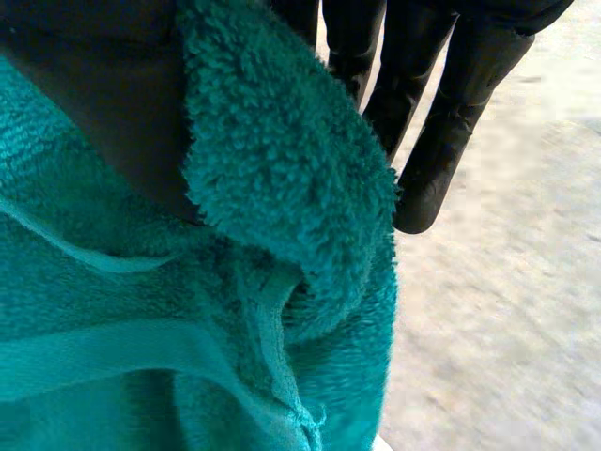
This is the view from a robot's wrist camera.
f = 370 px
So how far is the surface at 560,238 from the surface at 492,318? 0.154 m
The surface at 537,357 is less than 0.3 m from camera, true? No
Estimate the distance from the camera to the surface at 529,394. 0.542 m
